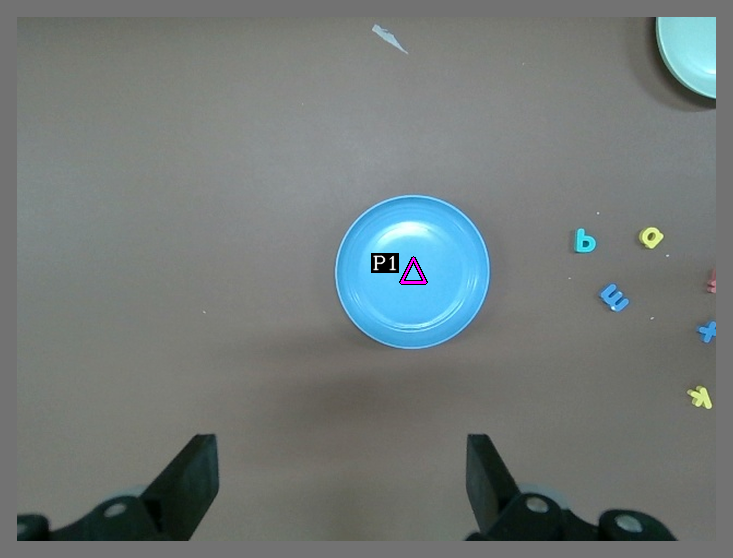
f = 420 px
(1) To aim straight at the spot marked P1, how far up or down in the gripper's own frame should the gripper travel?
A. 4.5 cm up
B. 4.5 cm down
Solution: A.
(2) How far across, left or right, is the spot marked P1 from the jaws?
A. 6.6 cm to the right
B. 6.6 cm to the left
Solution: A.
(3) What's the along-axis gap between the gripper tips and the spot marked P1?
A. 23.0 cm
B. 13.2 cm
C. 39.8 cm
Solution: C.
